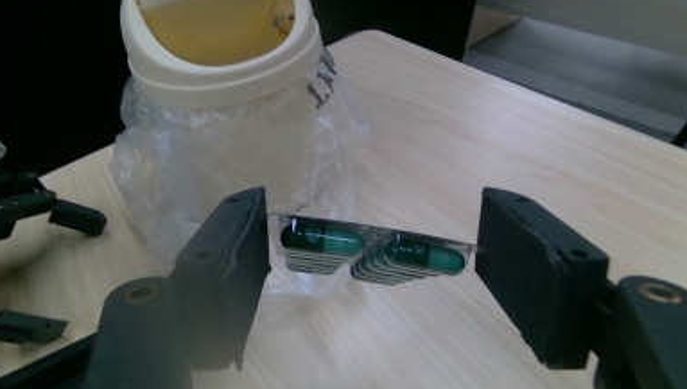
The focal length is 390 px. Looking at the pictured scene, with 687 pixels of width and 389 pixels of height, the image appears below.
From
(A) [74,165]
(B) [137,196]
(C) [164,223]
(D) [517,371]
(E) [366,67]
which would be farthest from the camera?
(E) [366,67]

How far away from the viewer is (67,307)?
0.963ft

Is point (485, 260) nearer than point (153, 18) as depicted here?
Yes

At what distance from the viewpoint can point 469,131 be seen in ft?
1.27

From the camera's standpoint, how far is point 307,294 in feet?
0.76

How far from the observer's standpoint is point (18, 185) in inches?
12.03

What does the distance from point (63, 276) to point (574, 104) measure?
1704 mm

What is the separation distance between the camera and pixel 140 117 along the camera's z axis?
0.957ft

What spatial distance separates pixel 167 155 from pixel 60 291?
15.4 cm

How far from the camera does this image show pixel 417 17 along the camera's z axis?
142.2 centimetres

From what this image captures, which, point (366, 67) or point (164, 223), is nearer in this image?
point (164, 223)

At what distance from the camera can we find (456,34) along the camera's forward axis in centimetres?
140.5

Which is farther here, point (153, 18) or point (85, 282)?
point (85, 282)

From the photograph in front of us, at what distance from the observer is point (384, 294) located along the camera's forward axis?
0.27m

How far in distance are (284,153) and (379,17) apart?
4.310ft

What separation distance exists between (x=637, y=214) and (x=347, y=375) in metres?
0.25

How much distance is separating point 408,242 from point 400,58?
46.4 cm

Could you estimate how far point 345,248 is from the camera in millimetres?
92

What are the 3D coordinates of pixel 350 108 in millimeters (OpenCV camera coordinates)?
(6, -66, 300)

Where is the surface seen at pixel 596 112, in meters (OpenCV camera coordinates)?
(0.958, -0.313, 1.472)

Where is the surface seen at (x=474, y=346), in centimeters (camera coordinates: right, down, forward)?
(8.1, 9.4, 24.0)

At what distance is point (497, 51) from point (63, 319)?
202.1 centimetres

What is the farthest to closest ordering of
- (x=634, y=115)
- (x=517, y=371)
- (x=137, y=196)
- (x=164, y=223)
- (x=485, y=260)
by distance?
(x=634, y=115) > (x=137, y=196) > (x=164, y=223) > (x=517, y=371) > (x=485, y=260)
